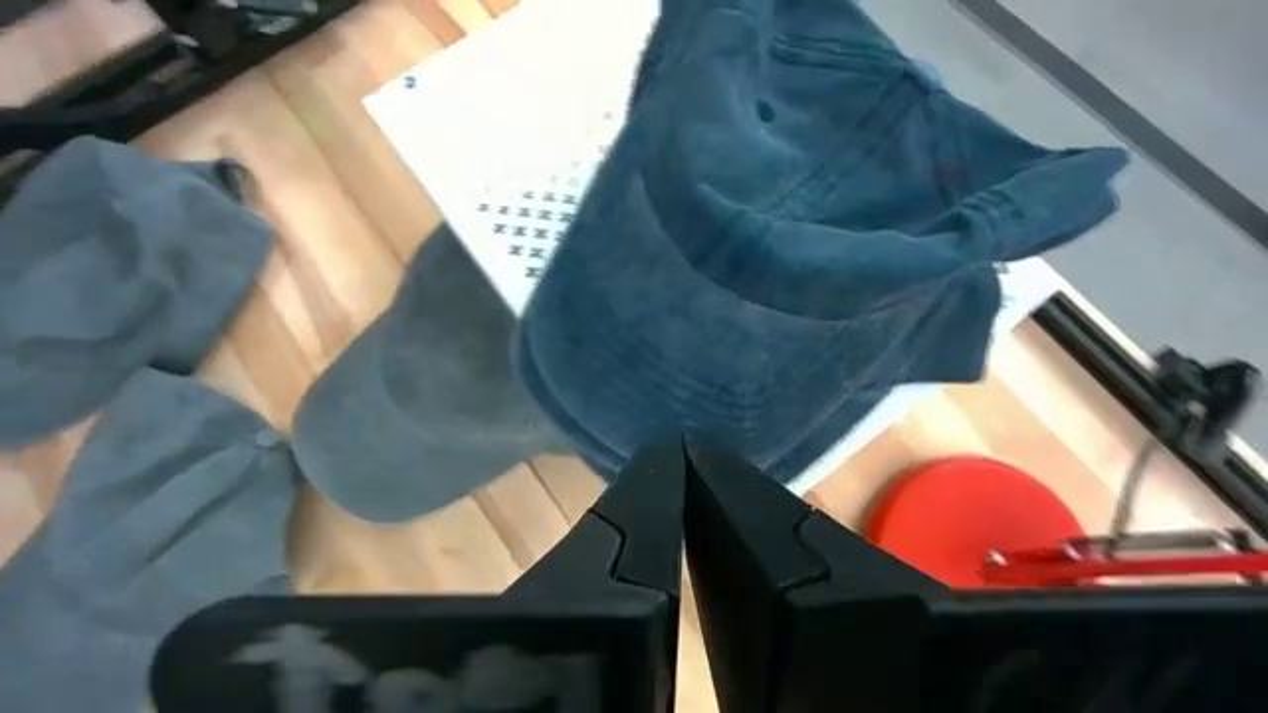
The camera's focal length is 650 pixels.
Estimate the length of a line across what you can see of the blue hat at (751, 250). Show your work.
Actual span ≈ 19.7 cm
Edges: (600, 168), (979, 374)
Apparent span = √((979 − 600)² + (374 − 168)²) = 431 px
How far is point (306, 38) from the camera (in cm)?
59.0
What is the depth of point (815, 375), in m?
0.245
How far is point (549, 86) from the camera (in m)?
0.384
